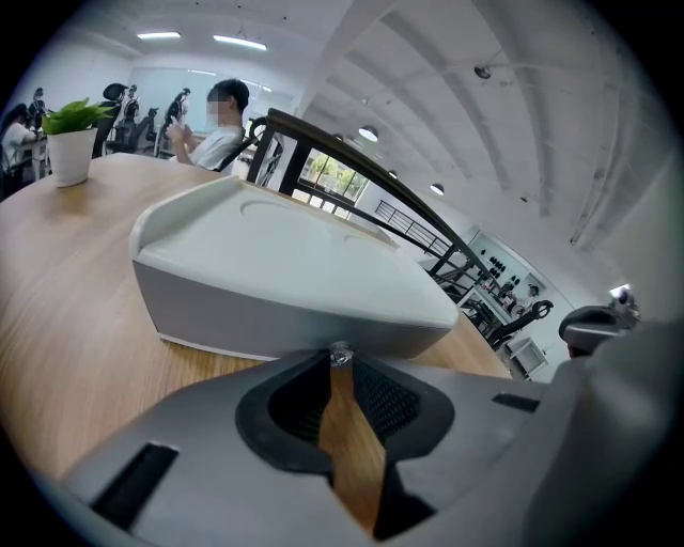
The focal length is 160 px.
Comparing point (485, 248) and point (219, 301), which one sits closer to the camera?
point (219, 301)

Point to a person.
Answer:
(218, 118)

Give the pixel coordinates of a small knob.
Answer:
[339,353]

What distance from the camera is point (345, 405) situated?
11.2 cm

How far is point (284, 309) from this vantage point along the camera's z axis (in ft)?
0.268

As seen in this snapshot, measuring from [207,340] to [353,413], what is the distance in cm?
12.3

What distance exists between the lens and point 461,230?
5628 millimetres

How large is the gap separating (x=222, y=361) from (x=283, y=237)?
10.5 centimetres

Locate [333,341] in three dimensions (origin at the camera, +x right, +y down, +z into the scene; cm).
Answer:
(-0.6, 4.9, 11.2)

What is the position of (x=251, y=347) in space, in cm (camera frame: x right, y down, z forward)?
(-6.2, 5.1, 9.7)

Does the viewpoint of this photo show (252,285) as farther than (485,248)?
No

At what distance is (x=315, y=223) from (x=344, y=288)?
0.265 ft

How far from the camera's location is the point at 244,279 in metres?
0.072

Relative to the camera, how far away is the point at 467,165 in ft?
12.069

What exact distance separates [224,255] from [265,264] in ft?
0.074

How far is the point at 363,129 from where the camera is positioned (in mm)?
3146

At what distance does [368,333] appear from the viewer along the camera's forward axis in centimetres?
11.7

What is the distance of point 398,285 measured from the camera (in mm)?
141
